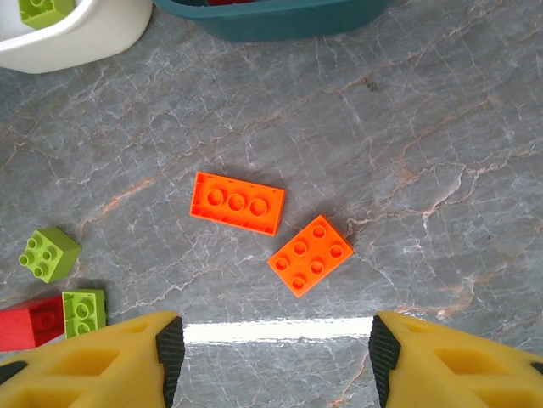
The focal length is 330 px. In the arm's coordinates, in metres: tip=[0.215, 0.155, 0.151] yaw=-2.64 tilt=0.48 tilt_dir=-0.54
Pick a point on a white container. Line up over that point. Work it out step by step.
White container: pixel (100, 29)
Going straight down, the gripper lands at: (324, 248)
Gap right in the picture ≈ -0.141 m
Gap up in the picture ≈ 0.141 m
Picture right, in the arm's axes = (cos(yaw), sin(yaw)) = (cos(-2.64), sin(-2.64)) = (-0.877, -0.481)
Picture up, in the arm's axes = (-sin(yaw), cos(yaw)) = (0.481, -0.877)
Move = gap right × picture right + gap up × picture up = -0.141 × (-0.877, -0.481) + 0.141 × (0.481, -0.877) = (0.191, -0.056) m
Goal = tip + move = (0.215, 0.155) + (0.191, -0.056) = (0.406, 0.099) m
Distance to move = √(0.191² + (-0.056)²) = 0.199 m
Lined up before moving (within 0.02 m)? 0.199 ≥ 0.02, so no
